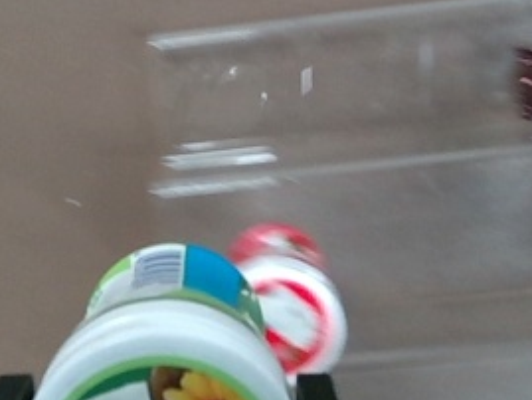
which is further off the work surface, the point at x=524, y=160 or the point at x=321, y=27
The point at x=524, y=160
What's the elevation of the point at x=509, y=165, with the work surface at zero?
Roughly 0.086 m
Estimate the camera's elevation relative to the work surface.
Roughly 0.490 m
